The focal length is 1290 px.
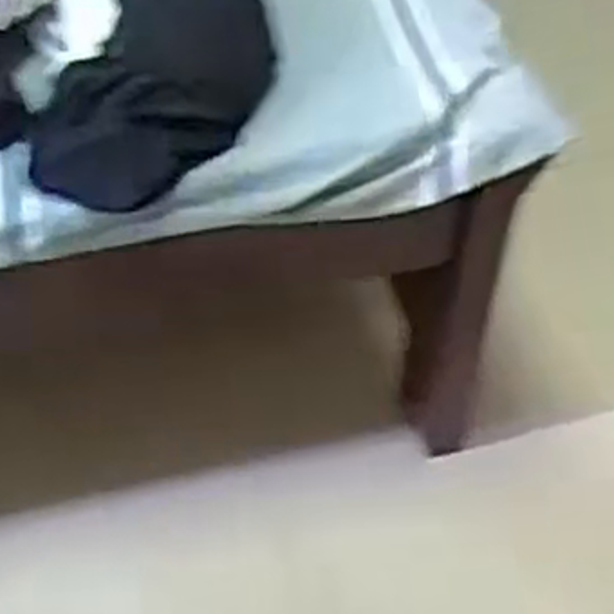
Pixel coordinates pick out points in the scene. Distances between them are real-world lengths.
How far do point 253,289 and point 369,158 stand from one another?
0.17 metres

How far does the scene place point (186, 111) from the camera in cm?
91.5

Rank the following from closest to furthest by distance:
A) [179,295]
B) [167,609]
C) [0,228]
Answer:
[0,228] → [179,295] → [167,609]

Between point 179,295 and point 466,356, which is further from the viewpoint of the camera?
point 466,356

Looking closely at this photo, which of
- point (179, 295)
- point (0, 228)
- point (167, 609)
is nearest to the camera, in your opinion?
point (0, 228)

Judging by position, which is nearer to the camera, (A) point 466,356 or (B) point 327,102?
(B) point 327,102

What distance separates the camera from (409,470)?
1.32 meters

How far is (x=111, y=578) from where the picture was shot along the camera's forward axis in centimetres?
115.3

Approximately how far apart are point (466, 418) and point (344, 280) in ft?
0.98

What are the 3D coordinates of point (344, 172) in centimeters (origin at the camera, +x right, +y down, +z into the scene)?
(2.7, -9.7, 93.4)

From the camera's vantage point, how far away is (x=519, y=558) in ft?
3.98

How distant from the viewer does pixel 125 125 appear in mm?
902

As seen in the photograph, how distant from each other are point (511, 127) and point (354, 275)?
0.18m

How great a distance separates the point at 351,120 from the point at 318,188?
5.7cm

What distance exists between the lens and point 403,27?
102.0 cm

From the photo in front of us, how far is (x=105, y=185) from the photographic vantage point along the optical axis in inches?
35.54

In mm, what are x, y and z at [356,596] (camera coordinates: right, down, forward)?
(43, 255, 1189)

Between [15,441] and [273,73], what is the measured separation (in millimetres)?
438

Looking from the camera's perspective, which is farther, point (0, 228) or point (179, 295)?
point (179, 295)

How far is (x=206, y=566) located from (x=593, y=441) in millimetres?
420

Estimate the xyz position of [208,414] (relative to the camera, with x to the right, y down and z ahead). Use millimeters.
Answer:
(-93, 100, 1230)

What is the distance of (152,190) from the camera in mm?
910

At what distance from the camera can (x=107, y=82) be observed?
2.976 ft
